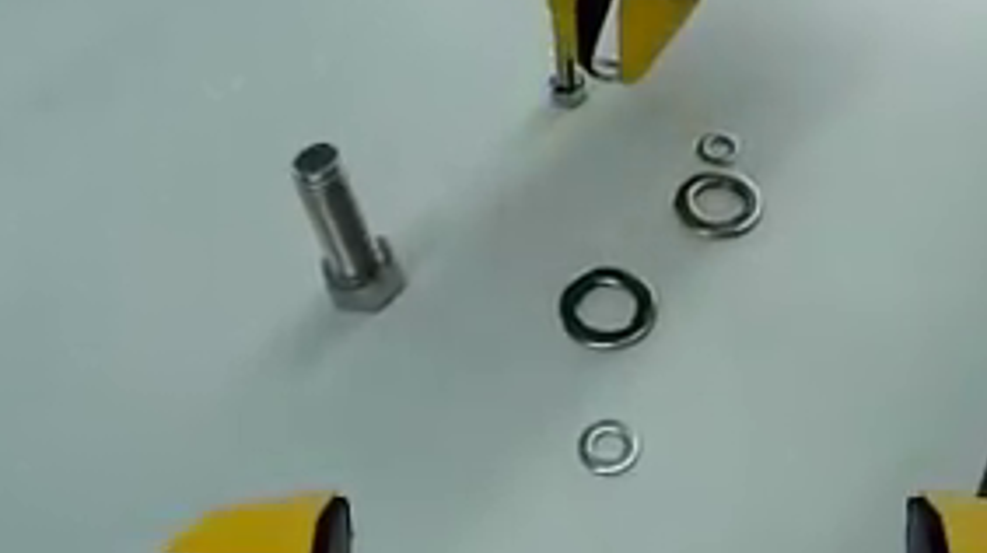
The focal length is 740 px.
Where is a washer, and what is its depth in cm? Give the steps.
Pixel: (624, 281)
Opposite edges: (561, 308), (656, 308)
Size in pixels = 656 - 561 = 95 px
Actual size: about 3.5 cm
Depth = focal length * actual size / size in pixels = 740 * 3.5 / 95 = 27.3 cm
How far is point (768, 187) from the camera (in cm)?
31.3
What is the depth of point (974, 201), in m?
0.305
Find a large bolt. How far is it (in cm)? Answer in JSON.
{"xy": [362, 271], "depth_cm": 26.2}
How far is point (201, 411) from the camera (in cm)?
23.6
